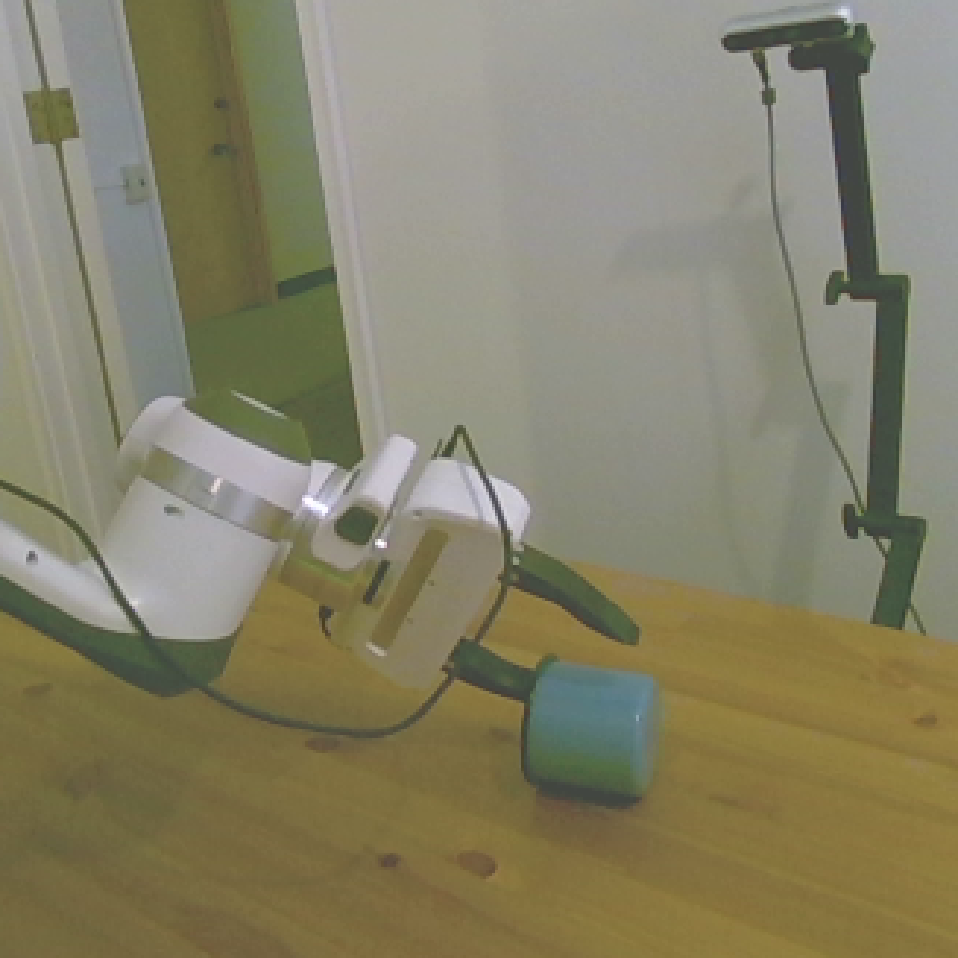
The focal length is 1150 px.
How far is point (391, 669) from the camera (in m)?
0.815
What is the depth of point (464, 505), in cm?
69.9
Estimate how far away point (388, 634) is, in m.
0.798
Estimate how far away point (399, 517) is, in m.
0.710
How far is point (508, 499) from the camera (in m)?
0.711
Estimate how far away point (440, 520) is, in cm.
70.9
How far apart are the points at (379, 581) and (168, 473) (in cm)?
16.9
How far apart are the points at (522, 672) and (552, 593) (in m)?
0.097
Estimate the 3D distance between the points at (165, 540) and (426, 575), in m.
0.183
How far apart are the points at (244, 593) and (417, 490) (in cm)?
12.1
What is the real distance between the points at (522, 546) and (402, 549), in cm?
7.7
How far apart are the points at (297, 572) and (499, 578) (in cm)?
13.0
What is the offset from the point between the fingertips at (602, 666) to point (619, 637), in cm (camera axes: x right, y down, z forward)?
0.5, -2.9, -3.8
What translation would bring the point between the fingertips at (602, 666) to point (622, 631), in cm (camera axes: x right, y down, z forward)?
0.7, -3.2, -3.7
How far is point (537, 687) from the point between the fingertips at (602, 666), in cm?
5.0
